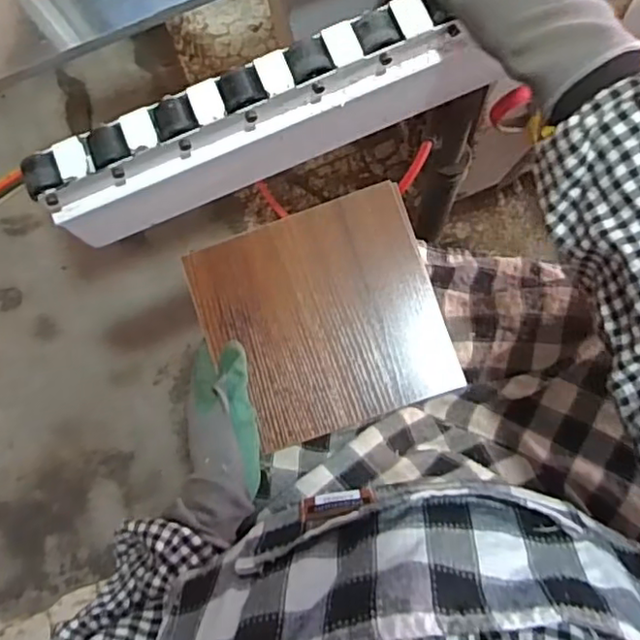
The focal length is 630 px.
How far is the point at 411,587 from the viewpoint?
0.852ft

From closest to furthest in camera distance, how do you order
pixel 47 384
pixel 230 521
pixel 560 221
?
1. pixel 560 221
2. pixel 230 521
3. pixel 47 384

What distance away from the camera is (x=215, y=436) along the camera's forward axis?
19.12 inches

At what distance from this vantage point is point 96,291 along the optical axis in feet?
4.565

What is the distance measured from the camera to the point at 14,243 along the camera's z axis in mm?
1434

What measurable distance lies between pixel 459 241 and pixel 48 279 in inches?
36.26

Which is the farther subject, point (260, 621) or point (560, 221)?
point (560, 221)

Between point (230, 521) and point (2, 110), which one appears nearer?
point (230, 521)

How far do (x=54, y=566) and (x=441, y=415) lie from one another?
1.076 m

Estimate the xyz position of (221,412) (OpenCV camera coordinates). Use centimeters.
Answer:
(-7.7, 7.3, 49.0)

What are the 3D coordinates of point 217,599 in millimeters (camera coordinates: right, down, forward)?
(-49, 135, 303)

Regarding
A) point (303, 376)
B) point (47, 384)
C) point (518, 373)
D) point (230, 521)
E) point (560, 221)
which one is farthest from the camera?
point (47, 384)

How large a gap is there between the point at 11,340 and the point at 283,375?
109.3 centimetres

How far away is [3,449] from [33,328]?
0.270 metres

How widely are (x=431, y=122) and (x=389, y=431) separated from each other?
61.1 centimetres

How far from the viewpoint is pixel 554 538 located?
0.979ft

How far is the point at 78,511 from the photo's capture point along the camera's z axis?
4.264ft

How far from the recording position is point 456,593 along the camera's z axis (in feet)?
0.856

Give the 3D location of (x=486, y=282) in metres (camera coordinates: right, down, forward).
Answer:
(0.159, -0.036, 0.597)

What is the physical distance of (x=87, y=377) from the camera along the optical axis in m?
1.341

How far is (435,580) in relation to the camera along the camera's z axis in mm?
266

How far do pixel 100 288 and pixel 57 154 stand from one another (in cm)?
102.1

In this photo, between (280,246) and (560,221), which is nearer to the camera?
(560,221)
